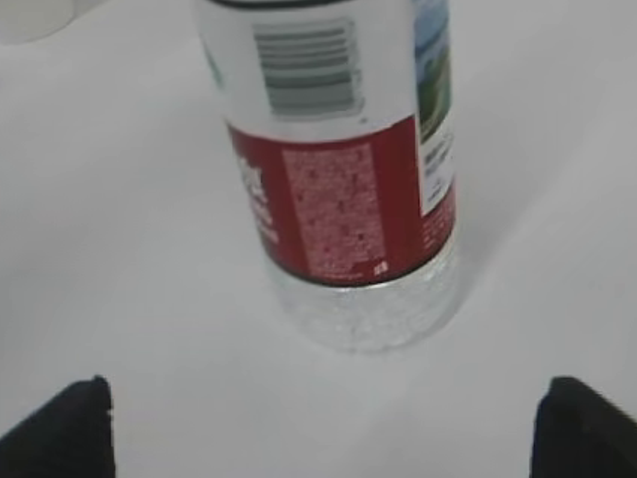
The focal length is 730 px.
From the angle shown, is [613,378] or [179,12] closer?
[613,378]

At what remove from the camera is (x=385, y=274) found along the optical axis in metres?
0.206

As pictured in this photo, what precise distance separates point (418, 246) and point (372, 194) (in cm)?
2.6

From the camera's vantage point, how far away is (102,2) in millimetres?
478

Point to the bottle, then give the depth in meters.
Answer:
[331,144], 0.175 meters

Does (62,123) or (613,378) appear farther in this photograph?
(62,123)

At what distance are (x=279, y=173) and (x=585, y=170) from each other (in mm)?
152

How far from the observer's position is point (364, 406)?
0.220m

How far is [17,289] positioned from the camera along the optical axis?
0.936 ft

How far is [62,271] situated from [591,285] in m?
0.195

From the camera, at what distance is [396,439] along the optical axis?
8.25 inches

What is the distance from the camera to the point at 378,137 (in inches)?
6.92

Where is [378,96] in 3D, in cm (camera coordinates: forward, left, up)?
(16.9, -1.4, 3.3)

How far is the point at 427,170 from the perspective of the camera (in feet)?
0.627

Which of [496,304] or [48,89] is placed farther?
[48,89]

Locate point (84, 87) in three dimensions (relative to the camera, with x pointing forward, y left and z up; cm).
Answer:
(39.8, 12.5, 8.1)

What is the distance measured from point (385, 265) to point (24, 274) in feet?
0.525

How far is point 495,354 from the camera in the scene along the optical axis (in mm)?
227
